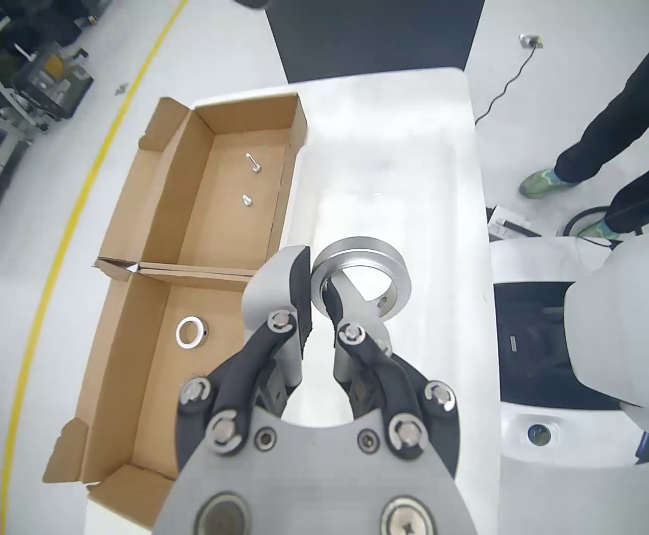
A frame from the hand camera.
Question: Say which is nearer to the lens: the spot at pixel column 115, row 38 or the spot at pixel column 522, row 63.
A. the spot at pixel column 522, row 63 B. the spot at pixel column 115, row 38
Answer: A

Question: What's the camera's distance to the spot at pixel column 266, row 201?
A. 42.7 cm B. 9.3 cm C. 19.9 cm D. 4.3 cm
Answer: A

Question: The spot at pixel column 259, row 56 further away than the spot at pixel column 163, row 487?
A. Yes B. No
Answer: A

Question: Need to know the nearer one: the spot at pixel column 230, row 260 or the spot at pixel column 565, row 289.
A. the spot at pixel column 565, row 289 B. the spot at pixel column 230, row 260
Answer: B

